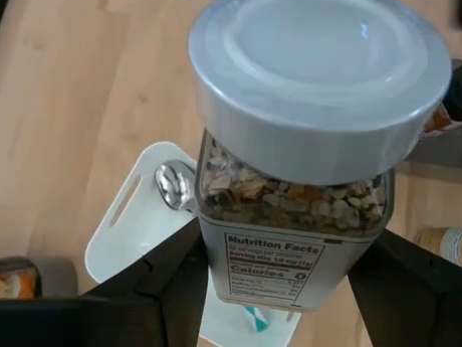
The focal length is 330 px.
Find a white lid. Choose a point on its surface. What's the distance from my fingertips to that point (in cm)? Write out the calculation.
Where the fingertips would meet: at (272, 226), depth ≈ 11.0 cm
White lid: at (316, 55), depth ≈ 5.2 cm
Forward = object depth - fingertip depth = 5.2 - 11.0 = -5.8 cm
Right of the fingertips ≈ 0.2 cm
Down from the fingertips ≈ -3.7 cm
Distance = √(forward² + right² + down²) = √((-5.8)² + 0.2² + (-3.7)²) = 6.9 cm
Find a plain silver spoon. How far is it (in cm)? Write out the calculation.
Location: (174, 172)
Edge pixels: (173, 160), (176, 209)
Size in pixels = √((176 - 173)² + (209 - 160)²) = 49 px
Actual size ≈ 5.2 cm
Depth = focal length · actual size / size in pixels = 330 · 5.2 / 49 = 35.0 cm
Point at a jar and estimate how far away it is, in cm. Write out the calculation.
Location: (290, 231)
Edge pixels: (199, 213), (366, 247)
Size in pixels = √((366 - 199)² + (247 - 213)²) = 170 px
Actual size ≈ 3.6 cm
Depth = focal length · actual size / size in pixels = 330 · 3.6 / 170 = 7.0 cm
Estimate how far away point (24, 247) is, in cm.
35.7
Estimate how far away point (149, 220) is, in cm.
36.4
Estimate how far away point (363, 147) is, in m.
0.046
